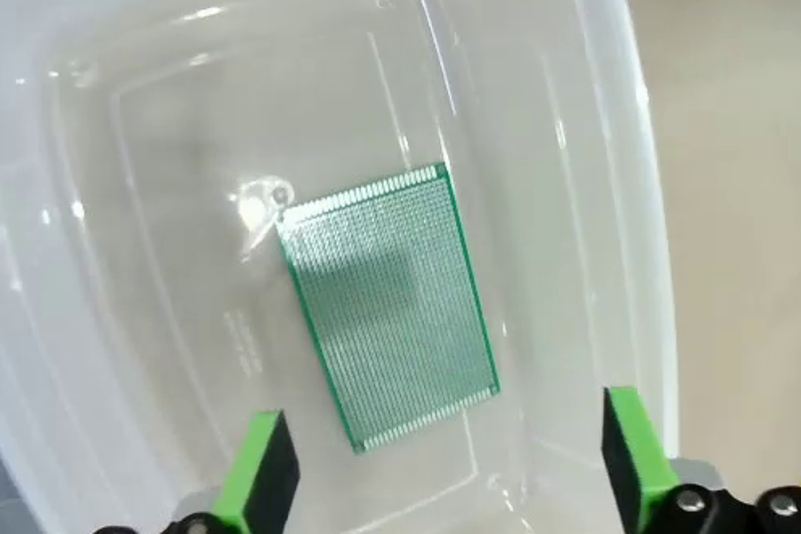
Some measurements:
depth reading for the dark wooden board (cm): not in frame
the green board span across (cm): 8.2
